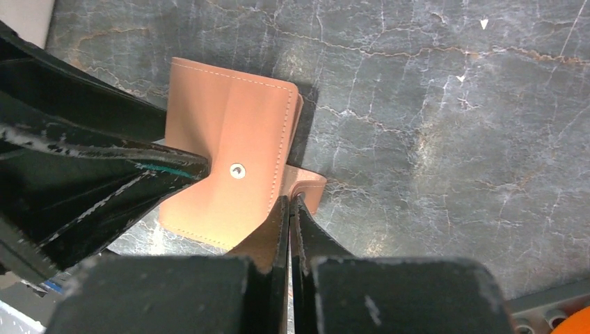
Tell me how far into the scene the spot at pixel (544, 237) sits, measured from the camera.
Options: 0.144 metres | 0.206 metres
0.144 metres
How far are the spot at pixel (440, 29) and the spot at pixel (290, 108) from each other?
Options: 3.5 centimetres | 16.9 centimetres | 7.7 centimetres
7.7 centimetres
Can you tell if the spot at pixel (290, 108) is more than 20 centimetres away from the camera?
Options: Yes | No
No
